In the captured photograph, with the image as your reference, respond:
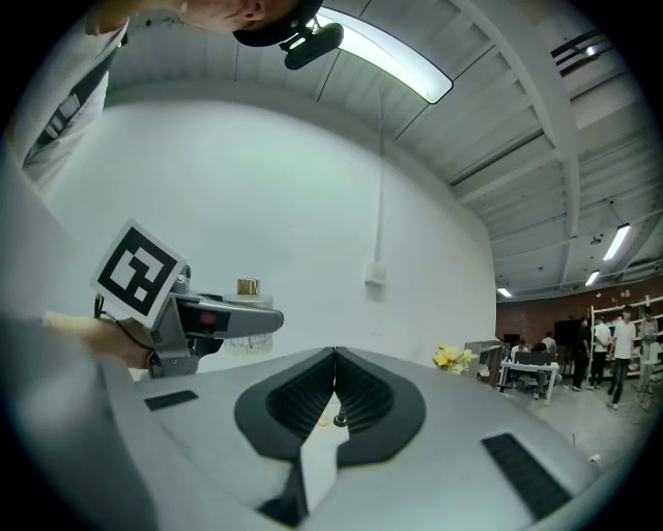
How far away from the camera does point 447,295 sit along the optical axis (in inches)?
36.56

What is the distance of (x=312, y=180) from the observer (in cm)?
67.9

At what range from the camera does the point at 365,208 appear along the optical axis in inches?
30.20

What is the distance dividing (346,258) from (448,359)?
60.2cm

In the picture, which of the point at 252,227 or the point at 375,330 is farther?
the point at 375,330

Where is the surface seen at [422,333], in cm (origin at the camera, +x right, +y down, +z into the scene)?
(50.3, 37.1, 77.9)

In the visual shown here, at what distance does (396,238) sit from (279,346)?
76.3 centimetres

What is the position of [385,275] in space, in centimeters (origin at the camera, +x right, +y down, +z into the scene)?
(23.7, 3.4, 68.5)

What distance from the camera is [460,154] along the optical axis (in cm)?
96.7

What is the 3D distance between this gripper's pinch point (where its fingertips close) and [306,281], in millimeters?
492

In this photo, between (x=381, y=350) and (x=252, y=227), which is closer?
(x=252, y=227)

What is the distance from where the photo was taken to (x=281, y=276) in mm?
557

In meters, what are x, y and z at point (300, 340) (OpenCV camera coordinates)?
(-0.119, 0.269, 0.541)

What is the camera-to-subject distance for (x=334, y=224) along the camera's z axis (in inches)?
26.79

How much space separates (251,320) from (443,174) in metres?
1.89

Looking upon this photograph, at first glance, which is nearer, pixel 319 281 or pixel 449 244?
pixel 319 281

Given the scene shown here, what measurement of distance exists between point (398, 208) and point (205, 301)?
987 mm

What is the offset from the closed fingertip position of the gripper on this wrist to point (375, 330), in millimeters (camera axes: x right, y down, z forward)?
(198, 230, 561)

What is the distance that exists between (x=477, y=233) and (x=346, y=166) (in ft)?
5.55

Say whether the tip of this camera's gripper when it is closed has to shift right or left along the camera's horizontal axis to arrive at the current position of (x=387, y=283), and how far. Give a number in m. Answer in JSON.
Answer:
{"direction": "right", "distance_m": 0.274}

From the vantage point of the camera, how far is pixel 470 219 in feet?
4.54

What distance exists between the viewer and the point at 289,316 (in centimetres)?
54.2

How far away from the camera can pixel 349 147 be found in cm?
82.5

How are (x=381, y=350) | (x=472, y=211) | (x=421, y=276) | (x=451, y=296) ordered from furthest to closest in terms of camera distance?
(x=472, y=211) → (x=451, y=296) → (x=421, y=276) → (x=381, y=350)

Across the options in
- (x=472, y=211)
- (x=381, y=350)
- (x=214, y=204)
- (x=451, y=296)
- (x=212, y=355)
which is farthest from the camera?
(x=472, y=211)

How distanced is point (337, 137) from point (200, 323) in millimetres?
1118

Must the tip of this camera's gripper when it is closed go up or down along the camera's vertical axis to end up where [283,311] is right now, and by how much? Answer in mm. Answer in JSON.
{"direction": "down", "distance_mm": 105}
